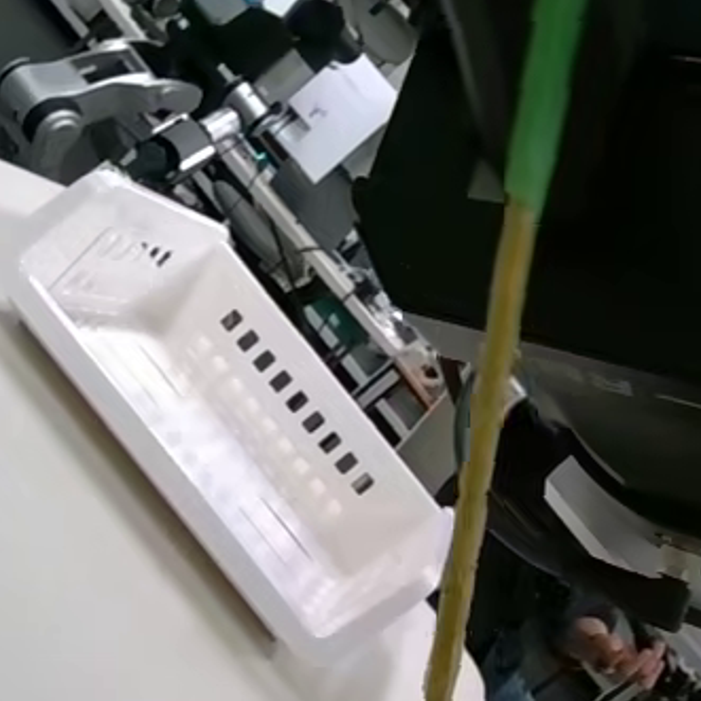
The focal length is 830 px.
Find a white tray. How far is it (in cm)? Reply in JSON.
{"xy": [214, 409], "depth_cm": 77.4}
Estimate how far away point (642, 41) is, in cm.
11.0
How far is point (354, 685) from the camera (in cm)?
64.7
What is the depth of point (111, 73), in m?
1.964
